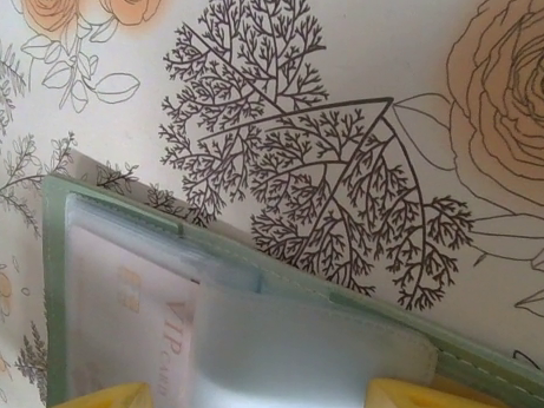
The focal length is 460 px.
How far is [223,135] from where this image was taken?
0.365ft

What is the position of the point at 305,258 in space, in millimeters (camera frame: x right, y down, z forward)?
(7, 12, 102)

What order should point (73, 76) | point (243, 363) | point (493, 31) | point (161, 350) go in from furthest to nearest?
point (73, 76)
point (161, 350)
point (243, 363)
point (493, 31)

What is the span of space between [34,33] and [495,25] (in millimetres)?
142

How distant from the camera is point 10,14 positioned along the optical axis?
6.33 inches

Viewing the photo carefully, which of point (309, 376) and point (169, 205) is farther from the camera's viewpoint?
point (169, 205)

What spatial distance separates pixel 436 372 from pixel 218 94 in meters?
0.076

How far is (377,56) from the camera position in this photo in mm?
87

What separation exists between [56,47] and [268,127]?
0.288 feet

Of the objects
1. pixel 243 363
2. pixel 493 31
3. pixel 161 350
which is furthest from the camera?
pixel 161 350

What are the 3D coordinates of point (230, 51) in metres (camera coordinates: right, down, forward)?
(-0.010, -0.035, 0.107)

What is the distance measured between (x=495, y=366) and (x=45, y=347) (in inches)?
6.55

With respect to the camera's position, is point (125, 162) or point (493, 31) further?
point (125, 162)

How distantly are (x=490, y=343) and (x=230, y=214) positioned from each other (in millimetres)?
62

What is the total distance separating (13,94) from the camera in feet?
0.547

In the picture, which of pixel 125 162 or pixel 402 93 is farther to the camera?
pixel 125 162

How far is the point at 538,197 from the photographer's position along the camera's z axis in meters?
0.075

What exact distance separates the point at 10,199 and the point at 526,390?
0.182 meters

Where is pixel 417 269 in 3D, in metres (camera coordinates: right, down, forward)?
(0.027, 0.012, 0.088)

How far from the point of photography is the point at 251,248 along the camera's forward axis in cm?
11.0

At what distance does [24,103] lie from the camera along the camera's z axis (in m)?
0.163

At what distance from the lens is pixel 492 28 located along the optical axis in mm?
76

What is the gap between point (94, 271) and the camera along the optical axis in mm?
133
